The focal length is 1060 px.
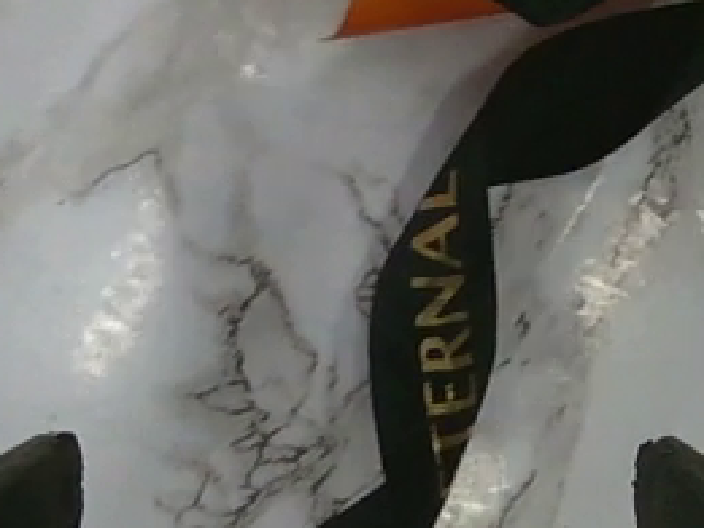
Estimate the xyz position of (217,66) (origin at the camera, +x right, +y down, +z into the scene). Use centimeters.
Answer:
(-2.4, -3.5, 19.0)

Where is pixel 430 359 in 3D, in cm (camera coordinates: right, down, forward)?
(1.4, 1.7, 18.4)

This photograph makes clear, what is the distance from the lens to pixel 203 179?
0.195m

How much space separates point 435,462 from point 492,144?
5.8 cm

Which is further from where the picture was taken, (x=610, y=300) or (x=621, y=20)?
(x=610, y=300)

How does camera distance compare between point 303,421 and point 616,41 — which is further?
point 303,421

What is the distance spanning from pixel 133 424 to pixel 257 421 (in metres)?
0.024

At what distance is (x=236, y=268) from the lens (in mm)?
198

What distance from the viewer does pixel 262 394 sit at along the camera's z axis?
8.04 inches

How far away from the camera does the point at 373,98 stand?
19.0cm

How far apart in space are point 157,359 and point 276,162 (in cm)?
4.5

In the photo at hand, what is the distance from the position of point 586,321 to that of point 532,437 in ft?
0.084

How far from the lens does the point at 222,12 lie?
0.188 meters

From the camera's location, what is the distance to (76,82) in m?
0.191

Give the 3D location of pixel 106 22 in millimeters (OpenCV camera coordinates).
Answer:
(-43, -42, 189)

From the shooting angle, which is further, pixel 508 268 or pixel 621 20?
pixel 508 268

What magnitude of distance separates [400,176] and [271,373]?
45mm

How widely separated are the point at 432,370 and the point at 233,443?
4.6 cm

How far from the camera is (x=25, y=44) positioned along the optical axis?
190mm

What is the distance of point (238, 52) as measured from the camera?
0.189 metres

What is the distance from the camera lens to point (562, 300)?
198 mm
